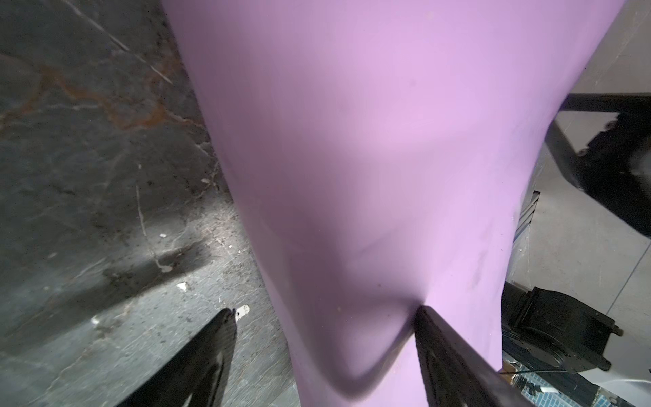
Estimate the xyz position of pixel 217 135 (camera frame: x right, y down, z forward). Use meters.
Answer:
(-0.044, -0.022, 0.094)

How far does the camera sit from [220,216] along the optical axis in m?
0.109

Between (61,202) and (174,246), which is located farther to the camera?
(174,246)

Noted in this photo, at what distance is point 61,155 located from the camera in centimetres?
7.3

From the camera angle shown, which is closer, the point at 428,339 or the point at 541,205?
the point at 428,339

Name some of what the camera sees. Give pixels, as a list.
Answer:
- lilac sheet (370, 158)

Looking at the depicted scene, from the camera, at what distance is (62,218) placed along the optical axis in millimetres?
77

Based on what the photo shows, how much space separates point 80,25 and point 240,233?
0.288ft

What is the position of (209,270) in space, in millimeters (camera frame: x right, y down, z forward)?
(-58, 36, 113)

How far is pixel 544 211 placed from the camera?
563 millimetres

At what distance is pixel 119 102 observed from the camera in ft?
0.253

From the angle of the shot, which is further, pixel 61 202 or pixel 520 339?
pixel 520 339

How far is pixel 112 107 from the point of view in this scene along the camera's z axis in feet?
0.251

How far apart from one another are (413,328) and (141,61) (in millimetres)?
139

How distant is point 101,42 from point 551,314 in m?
0.499

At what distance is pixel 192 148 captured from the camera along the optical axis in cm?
9.4

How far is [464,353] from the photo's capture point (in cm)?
6.7

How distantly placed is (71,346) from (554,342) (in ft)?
1.546
